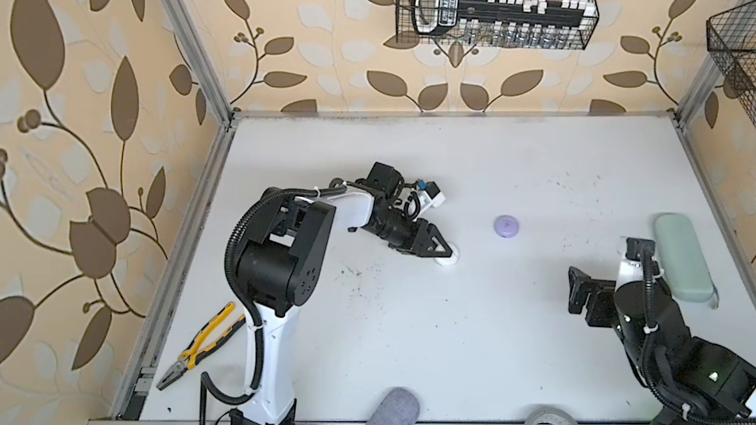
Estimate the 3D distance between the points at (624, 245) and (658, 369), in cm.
17.5
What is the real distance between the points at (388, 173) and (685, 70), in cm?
78.5
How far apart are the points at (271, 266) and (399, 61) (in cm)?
68.8
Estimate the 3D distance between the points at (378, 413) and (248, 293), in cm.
33.1
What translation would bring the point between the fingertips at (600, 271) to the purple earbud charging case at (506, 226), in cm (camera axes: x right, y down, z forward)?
-11.8, -4.6, 20.9
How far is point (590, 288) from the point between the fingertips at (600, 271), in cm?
9.5
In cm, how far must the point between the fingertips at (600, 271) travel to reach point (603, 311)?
10.3
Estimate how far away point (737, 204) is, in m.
1.07
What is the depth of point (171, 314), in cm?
92.7
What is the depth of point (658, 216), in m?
1.00
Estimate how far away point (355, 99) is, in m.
1.23
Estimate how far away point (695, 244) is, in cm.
96.9
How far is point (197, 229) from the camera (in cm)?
104.7
